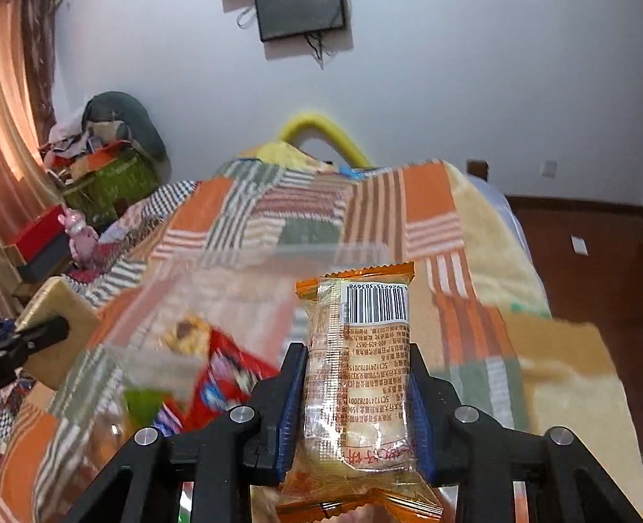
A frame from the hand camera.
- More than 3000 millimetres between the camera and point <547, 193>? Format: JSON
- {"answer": false}
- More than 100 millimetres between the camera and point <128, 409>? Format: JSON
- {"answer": true}
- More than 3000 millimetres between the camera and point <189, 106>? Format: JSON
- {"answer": false}
